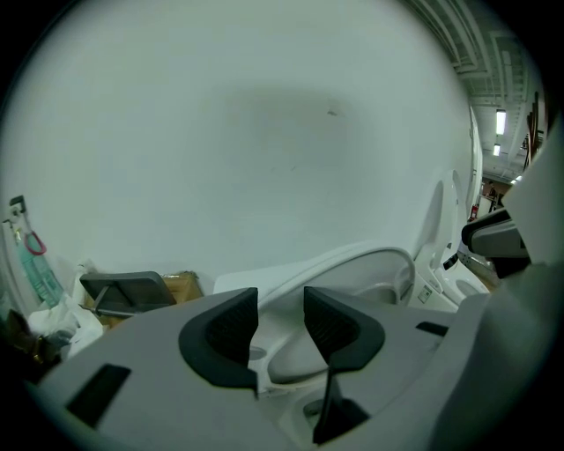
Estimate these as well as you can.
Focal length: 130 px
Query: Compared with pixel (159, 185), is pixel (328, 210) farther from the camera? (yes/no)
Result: Yes
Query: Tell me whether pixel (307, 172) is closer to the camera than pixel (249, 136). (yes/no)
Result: No
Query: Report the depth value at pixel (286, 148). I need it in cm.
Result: 27.7
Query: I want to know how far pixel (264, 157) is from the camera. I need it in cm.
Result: 27.4
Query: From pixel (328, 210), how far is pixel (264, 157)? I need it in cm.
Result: 21.6
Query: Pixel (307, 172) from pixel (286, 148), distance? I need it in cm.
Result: 7.5
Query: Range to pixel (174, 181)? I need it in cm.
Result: 24.2
